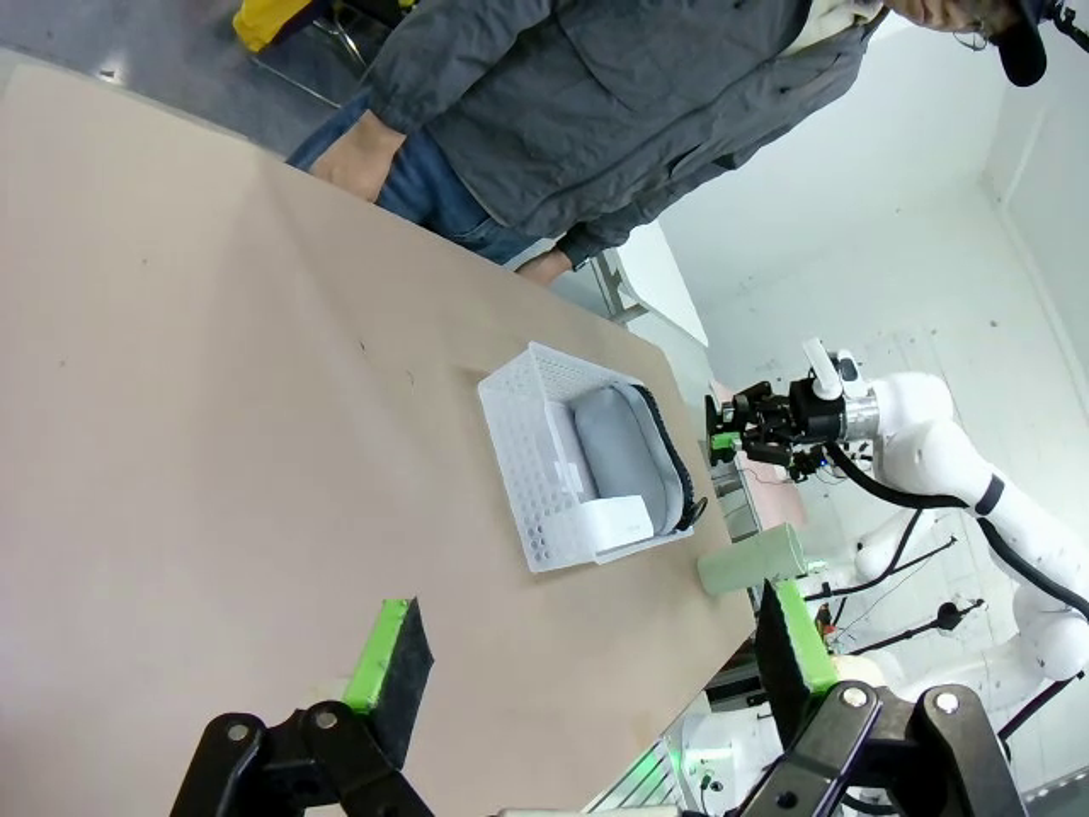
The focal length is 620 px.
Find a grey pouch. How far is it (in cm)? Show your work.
Location: (633, 460)
Edges: (597, 390), (670, 532)
Apparent size = √((670 - 597)² + (532 - 390)²) = 160 px
Actual size ≈ 18.8 cm
Depth = focal length · actual size / apparent size = 620 · 18.8 / 160 = 72.8 cm
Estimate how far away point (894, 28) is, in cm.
177.1
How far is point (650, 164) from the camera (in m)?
0.706
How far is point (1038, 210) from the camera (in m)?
2.213
